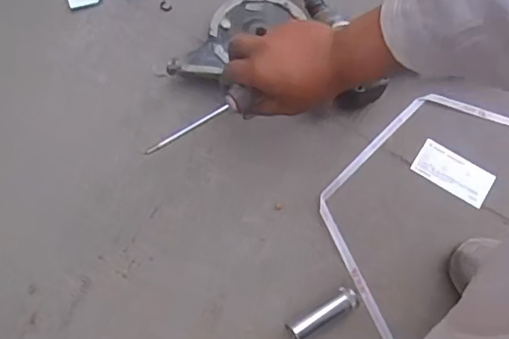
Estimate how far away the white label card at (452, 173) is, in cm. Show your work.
Edge pixels: (418, 152), (488, 193)
Real span ≈ 9.8 cm
Apparent span = sqrt((488 - 418)^2 + (193 - 152)^2) = 81 px
Focal length ≈ 500 px
Depth = focal length * real span / apparent span = 500 * 9.8 / 81 = 60.5 cm
